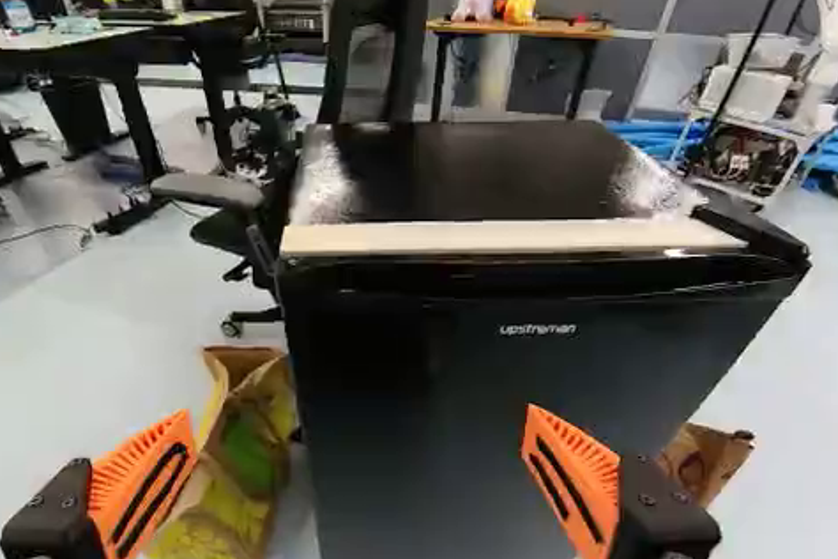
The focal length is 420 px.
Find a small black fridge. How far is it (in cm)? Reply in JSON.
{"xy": [476, 273], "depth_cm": 35.8}
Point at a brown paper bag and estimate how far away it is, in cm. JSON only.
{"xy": [704, 455], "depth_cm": 81.2}
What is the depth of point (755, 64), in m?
2.000
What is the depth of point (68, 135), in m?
2.828
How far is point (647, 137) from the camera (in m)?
2.677
